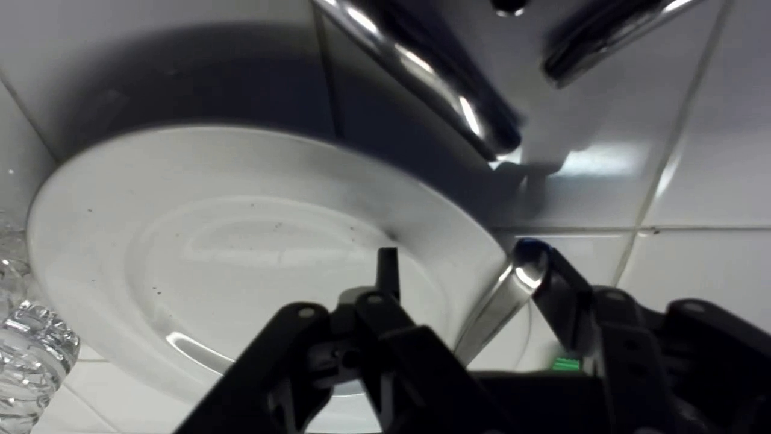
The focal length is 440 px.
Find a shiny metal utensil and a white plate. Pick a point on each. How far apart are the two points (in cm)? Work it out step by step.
Shiny metal utensil: at (429, 64), depth ≈ 13.0 cm
White plate: at (202, 225), depth ≈ 18.0 cm
Gap in the image plane ≈ 10.0 cm
Depth gap = 18.0 − 13.0 = 5.0 cm
Straight-line distance = √(gap in the image plane² + depth gap²) = √(10.0² + 5.0²) = 11.2 cm
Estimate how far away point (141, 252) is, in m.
0.191
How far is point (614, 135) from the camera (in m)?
0.147
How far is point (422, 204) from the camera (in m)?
0.143
